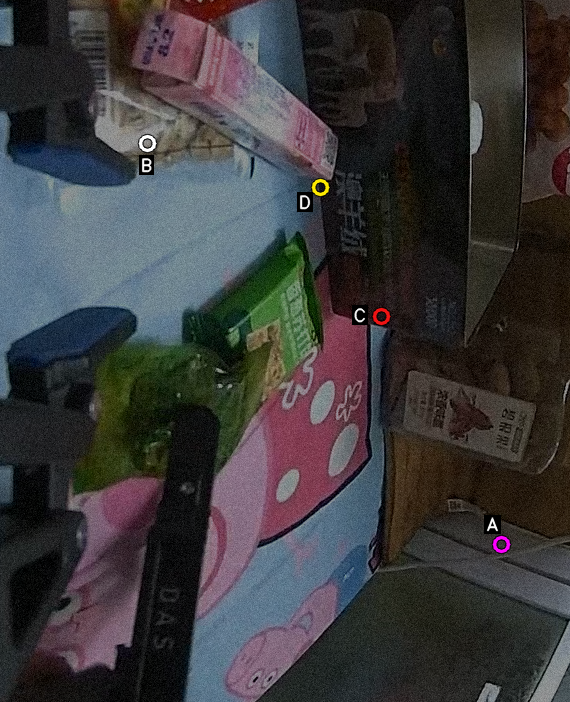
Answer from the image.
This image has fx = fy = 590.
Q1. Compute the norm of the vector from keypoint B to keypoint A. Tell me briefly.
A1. Straight-line distance, keypoint B to keypoint A: 65.9 centimeters.

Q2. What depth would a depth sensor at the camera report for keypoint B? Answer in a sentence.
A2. The distance between the camera and keypoint B comes out to 18.9 centimeters.

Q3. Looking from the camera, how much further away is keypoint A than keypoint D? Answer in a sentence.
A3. How much farther keypoint A is than keypoint D from the camera: 37.4 centimeters.

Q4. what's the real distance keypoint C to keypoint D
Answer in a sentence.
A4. The distance separating keypoint C and keypoint D is roughly 8.2 centimeters.

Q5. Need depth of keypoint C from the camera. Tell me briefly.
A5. Keypoint C sits 33.1 centimeters from the camera.

